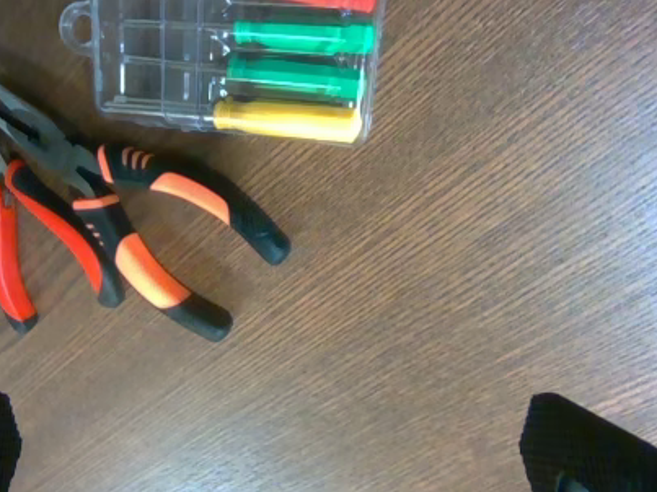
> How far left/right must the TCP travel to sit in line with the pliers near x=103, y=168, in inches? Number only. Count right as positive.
-2.8
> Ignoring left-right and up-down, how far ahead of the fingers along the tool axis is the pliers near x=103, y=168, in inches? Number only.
5.7
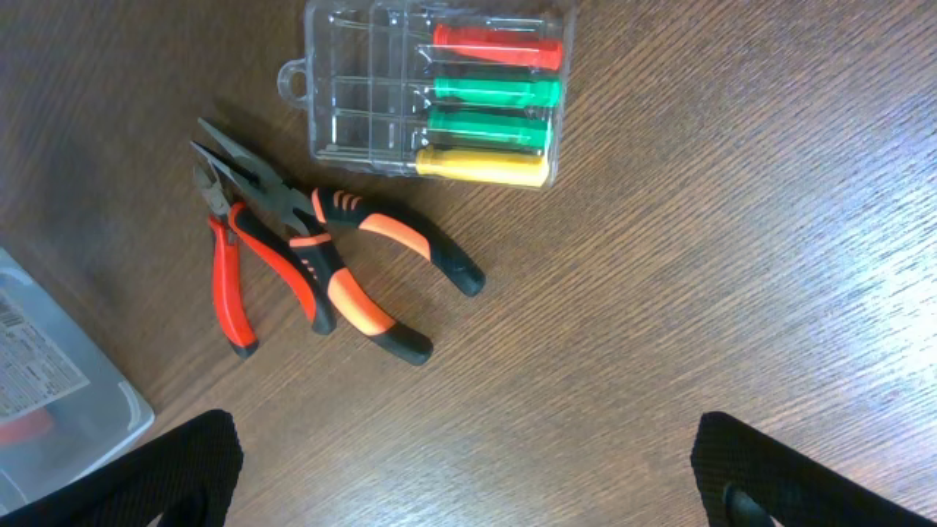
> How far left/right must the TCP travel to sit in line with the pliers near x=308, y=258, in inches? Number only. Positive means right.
-3.1
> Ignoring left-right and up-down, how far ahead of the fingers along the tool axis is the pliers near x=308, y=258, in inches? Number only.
5.6
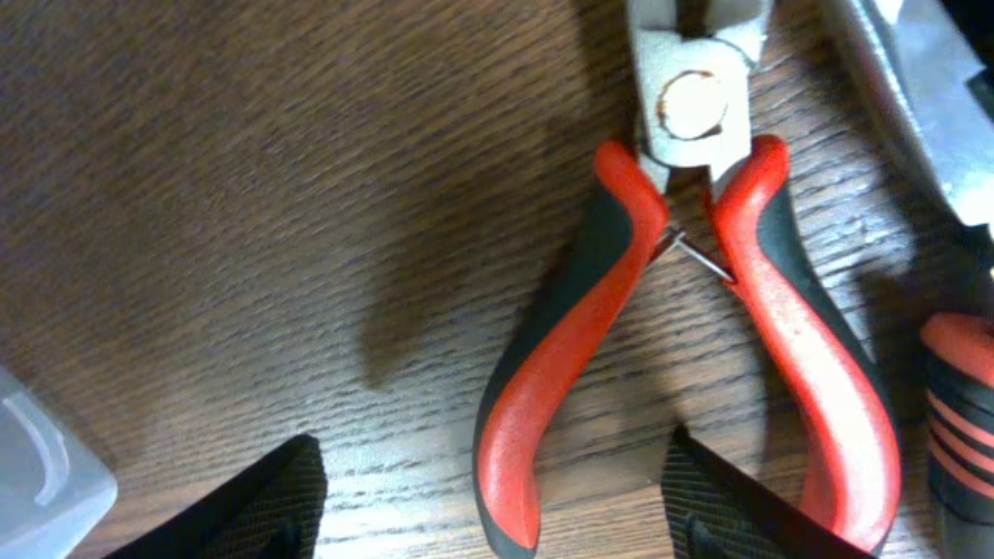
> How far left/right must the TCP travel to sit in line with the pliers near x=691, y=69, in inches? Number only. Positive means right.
0.9
